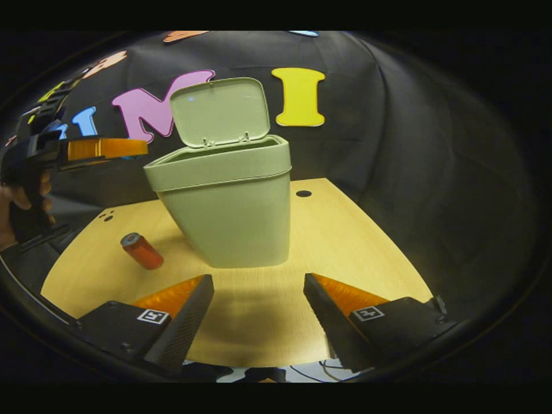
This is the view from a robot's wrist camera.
Q1. How much is the distance from the surface at (x=299, y=252) to the pale green bin at (x=226, y=213) in inches? Reply in plain English.
A1. It's about 8.7 inches.

Q2. Camera-to-red pop can at (x=142, y=252) range in inches? Reply in plain English.
A2. It's 12.5 inches away.

Q3. Depth difference? the wooden table at (x=347, y=241) vs. the pale green bin at (x=226, y=213). Answer in inches. Reply in plain English.
A3. 6.2 inches.

Q4. distance camera the surface at (x=123, y=271)
Answer in inches. Reply in plain English.
A4. Close to 13.5 inches.

Q5. What depth does the camera see the surface at (x=274, y=230) at in inches? Reply in plain English.
A5. Depth: 11.8 inches.

Q6. Which is further into the scene, the surface at (x=349, y=108) or the surface at (x=218, y=161)? Reply in plain English.
A6. The surface at (x=349, y=108).

